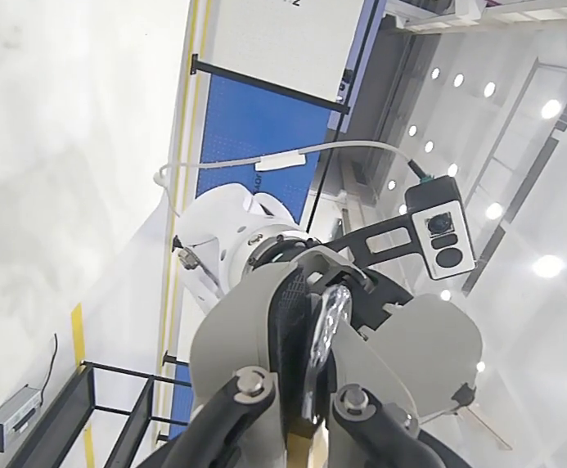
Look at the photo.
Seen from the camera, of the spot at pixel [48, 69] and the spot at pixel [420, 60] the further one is the spot at pixel [420, 60].
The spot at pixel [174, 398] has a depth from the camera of 465cm.
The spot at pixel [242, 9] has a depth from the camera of 313cm.
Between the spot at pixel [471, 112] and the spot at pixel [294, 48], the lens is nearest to the spot at pixel [294, 48].
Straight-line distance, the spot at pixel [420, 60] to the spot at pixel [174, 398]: 950cm.
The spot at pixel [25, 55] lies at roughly 28cm from the camera.
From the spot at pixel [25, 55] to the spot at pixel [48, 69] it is 3cm.
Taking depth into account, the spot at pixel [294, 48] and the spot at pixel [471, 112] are 682cm apart.
